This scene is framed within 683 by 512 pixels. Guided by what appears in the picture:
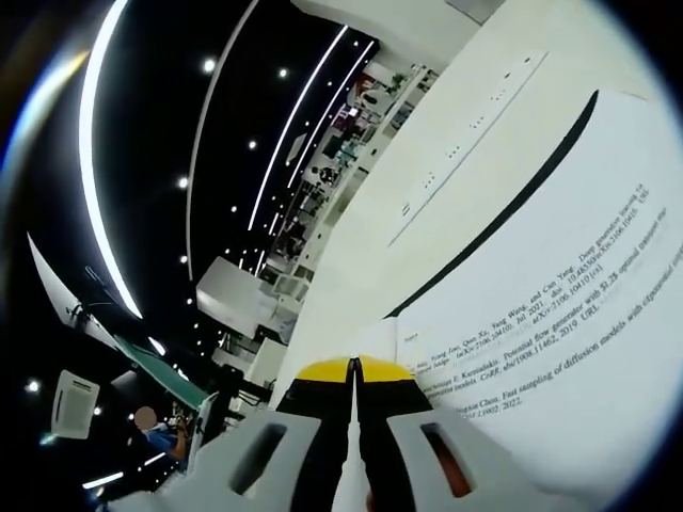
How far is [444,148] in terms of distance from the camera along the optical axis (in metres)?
0.209

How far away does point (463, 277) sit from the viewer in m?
0.096

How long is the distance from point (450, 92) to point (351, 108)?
15.708 ft

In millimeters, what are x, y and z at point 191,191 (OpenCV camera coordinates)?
(-2236, -982, 2495)

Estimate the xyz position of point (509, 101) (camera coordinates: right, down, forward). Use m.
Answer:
(0.131, -0.131, 0.114)

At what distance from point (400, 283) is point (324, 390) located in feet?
0.357

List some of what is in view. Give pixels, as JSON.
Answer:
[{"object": "printed page", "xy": [554, 320]}]

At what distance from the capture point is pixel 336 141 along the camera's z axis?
4962 millimetres

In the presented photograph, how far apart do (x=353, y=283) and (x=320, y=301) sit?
160mm

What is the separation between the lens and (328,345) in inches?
9.79

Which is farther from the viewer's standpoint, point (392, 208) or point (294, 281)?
point (294, 281)

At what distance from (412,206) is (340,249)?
0.945 feet

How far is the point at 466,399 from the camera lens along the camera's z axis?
0.059 meters

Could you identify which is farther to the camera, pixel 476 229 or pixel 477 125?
pixel 477 125

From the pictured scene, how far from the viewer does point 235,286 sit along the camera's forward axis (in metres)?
4.210

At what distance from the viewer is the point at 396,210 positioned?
26.6cm

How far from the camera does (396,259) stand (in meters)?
0.197

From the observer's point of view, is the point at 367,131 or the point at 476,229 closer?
the point at 476,229
